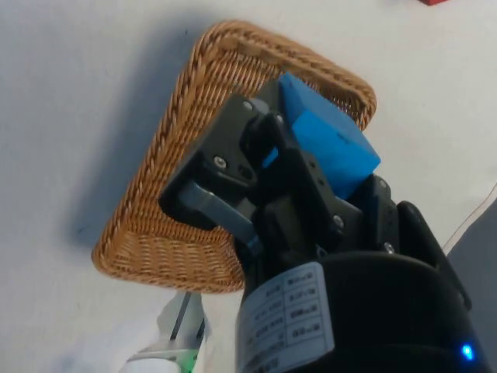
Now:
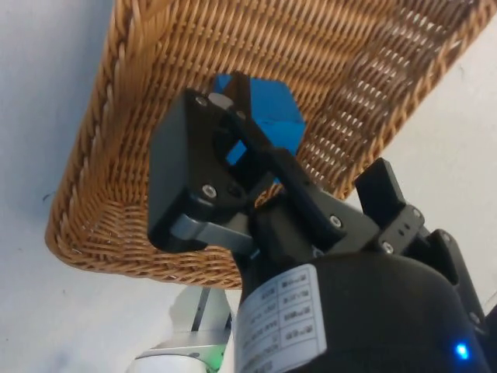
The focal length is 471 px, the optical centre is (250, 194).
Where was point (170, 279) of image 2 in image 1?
[169, 286]
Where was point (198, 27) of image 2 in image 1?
[200, 122]
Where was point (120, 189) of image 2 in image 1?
[137, 223]
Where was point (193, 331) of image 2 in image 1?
[172, 338]
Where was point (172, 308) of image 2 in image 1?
[159, 317]
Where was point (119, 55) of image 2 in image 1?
[161, 142]
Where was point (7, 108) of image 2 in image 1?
[70, 168]
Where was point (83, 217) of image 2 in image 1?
[115, 241]
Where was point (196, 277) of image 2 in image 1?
[188, 285]
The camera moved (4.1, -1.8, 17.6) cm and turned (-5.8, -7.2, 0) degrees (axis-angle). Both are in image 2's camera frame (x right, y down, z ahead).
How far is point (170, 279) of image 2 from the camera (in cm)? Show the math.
Same point in image 1: (169, 286)
Lens distortion: small
Corrected for the turn = (169, 286) rotated by (5.8, 7.2, 0) degrees = (230, 236)
Parallax in x = 230 − 170 = 60 px
Pixels from centre = 230 − 250 = -20 px
Depth = (focal length × move right − pixels from centre × move ahead) / parallax = (471 × 4.1 − (-20) × 17.6) / 60 = (1931.1 − (-352)) / 60 = 2283.1 / 60 = 38.1 cm
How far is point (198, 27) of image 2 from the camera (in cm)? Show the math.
Same point in image 1: (200, 122)
Lens distortion: small
Corrected for the turn = (200, 122) rotated by (5.8, 7.2, 0) degrees = (259, 73)
Parallax in x = 259 − 198 = 61 px
Pixels from centre = 259 − 250 = 9 px
Depth = (focal length × move right − pixels from centre × move ahead) / parallax = (471 × 4.1 − 9 × 17.6) / 61 = (1931.1 − 158.4) / 61 = 1772.7 / 61 = 29.1 cm
